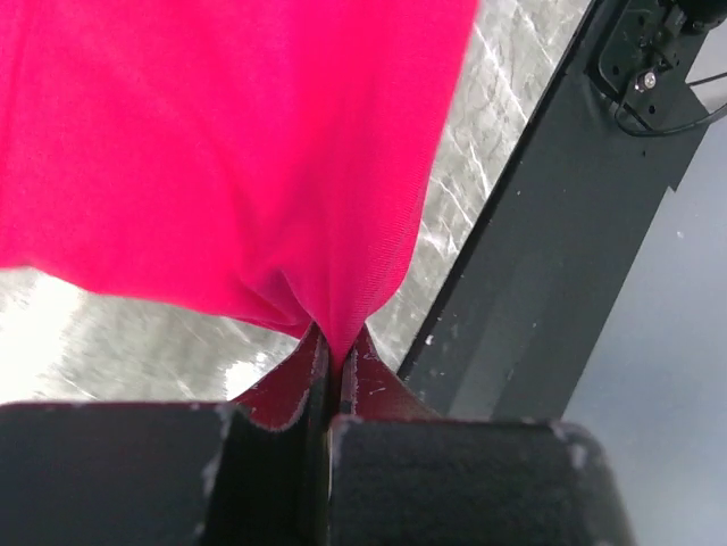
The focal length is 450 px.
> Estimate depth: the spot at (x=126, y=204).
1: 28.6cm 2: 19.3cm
2: 19.3cm
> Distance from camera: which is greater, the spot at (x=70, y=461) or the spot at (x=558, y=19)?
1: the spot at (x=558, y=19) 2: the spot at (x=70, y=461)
1: the spot at (x=558, y=19)
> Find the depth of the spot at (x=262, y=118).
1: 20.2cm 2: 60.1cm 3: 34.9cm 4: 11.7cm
1: 20.2cm
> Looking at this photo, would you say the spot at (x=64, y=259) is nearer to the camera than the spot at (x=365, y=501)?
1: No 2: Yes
1: No
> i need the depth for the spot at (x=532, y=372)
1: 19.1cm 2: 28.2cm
2: 28.2cm
